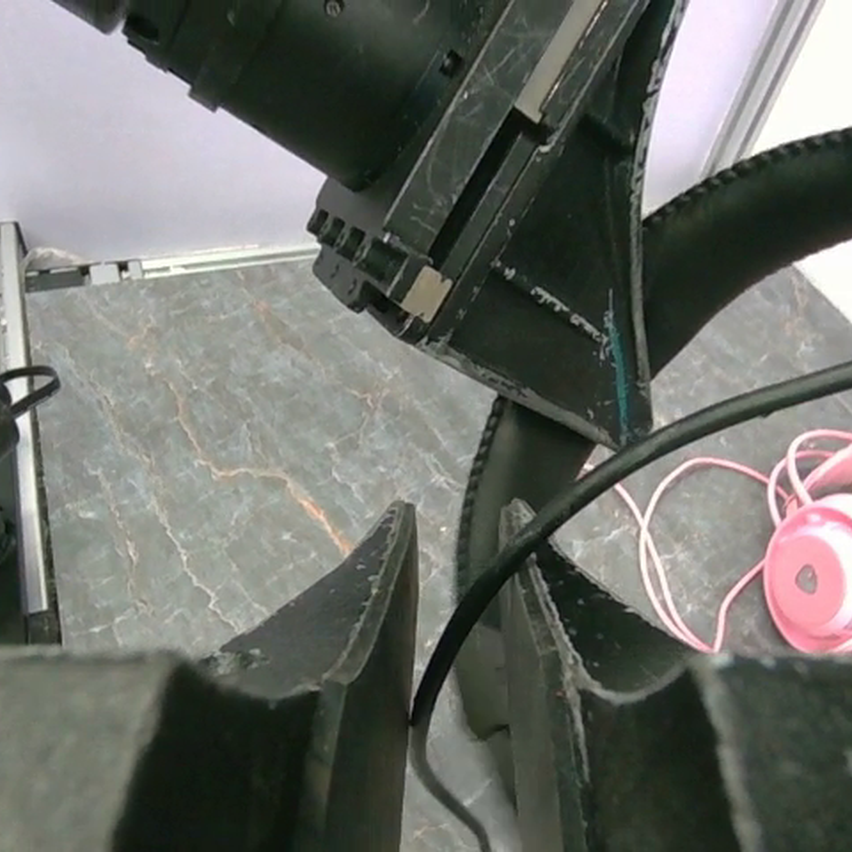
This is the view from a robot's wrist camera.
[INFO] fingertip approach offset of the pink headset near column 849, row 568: 13.1 centimeters
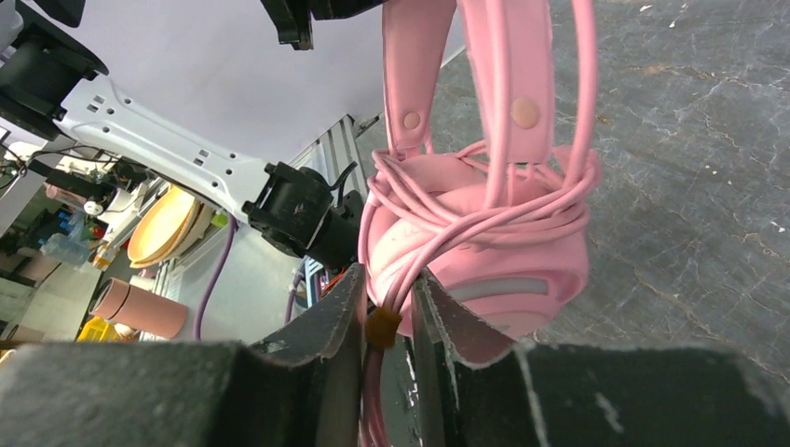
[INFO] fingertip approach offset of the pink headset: 1.0 centimeters
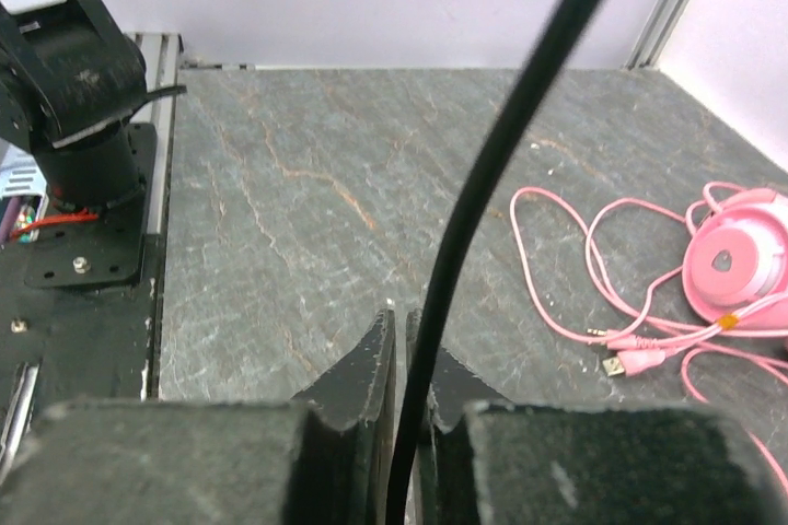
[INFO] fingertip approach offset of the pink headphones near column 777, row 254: 13.2 centimeters
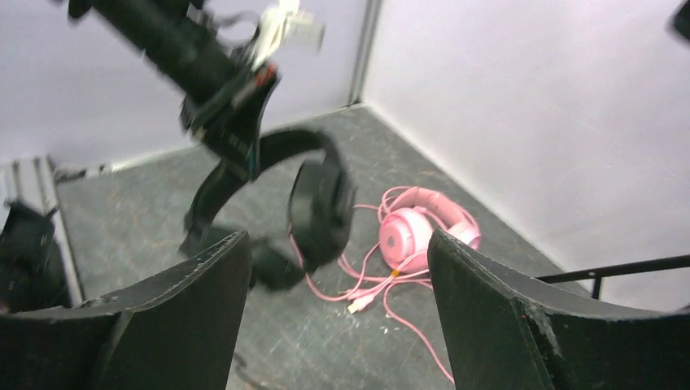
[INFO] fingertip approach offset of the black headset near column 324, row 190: 9.0 centimeters
